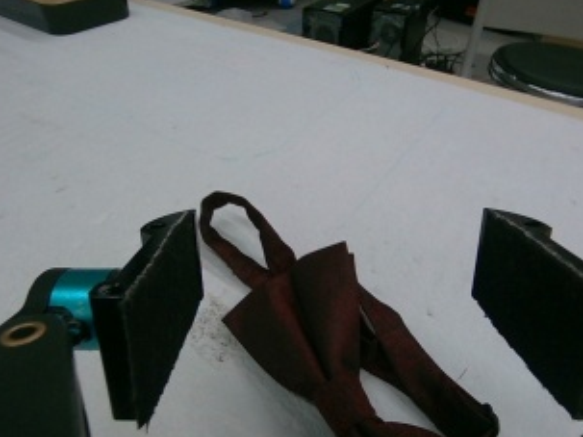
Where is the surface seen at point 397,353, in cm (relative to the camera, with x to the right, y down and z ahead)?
(3.9, 5.0, 15.5)

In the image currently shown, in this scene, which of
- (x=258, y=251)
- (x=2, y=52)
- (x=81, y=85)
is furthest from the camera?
(x=2, y=52)

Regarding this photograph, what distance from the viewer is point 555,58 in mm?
1037

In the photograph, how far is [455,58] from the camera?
2.022 metres

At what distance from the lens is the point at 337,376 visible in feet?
0.450

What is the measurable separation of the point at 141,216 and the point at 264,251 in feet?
0.255

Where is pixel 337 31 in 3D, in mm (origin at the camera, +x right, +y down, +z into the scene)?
(170, -687, 1536)

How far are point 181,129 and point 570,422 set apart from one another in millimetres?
266

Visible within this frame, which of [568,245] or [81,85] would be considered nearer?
[568,245]

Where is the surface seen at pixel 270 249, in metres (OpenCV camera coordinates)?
(-0.010, 0.014, 0.192)

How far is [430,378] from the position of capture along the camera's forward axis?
5.81 inches

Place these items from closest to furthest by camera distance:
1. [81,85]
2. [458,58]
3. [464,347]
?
[464,347] < [81,85] < [458,58]

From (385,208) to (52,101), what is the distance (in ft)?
0.881

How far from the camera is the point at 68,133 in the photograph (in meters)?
0.289

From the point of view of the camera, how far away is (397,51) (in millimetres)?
1660

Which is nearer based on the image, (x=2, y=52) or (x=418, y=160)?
(x=418, y=160)

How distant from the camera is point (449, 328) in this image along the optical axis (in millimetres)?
176

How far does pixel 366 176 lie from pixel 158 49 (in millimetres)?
268

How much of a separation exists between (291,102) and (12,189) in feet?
0.642

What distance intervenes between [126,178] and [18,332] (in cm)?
20.3

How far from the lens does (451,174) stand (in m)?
0.257

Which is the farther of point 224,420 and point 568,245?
point 568,245

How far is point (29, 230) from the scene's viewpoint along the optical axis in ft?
0.717
